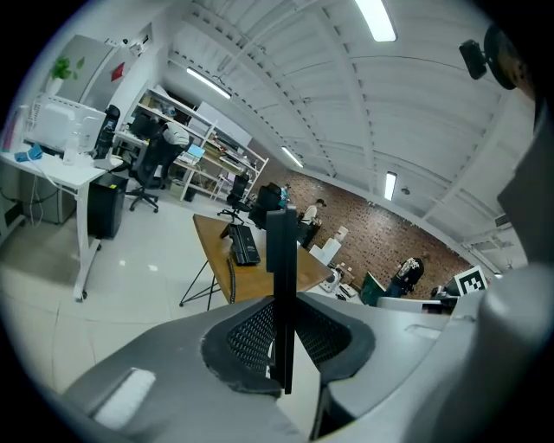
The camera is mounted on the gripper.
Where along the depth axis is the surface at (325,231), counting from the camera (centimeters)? 380.2
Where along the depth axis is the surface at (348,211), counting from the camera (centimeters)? 352.2
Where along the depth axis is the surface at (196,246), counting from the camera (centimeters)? 138.9
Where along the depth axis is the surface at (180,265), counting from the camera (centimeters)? 101.9
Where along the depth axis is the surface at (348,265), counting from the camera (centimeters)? 319.6
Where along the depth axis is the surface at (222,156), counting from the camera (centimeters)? 309.2
